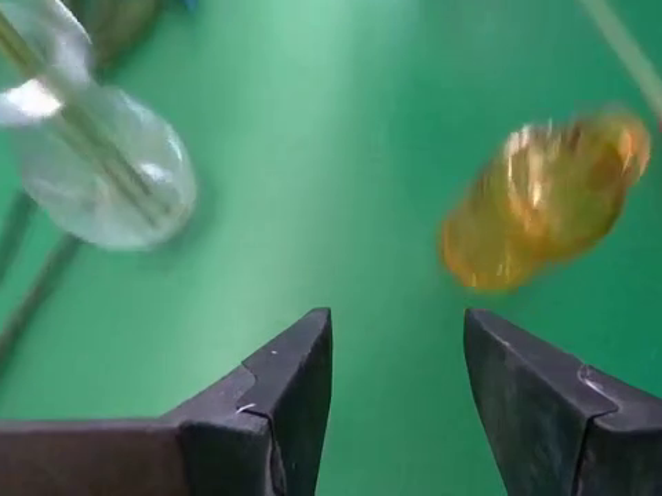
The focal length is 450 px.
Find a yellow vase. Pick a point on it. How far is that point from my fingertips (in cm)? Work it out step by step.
Where the fingertips would meet: at (399, 330), depth ≈ 11.0 cm
Yellow vase: at (538, 211), depth ≈ 19.2 cm
Ahead = object depth - fingertip depth = 19.2 - 11.0 = 8.2 cm
Right of the fingertips ≈ 6.8 cm
Down from the fingertips ≈ -3.7 cm
Distance = √(ahead² + right² + down²) = √(8.2² + 6.8² + (-3.7)²) = 11.3 cm
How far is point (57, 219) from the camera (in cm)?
20.7
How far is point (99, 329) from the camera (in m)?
0.25
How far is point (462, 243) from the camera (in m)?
0.25
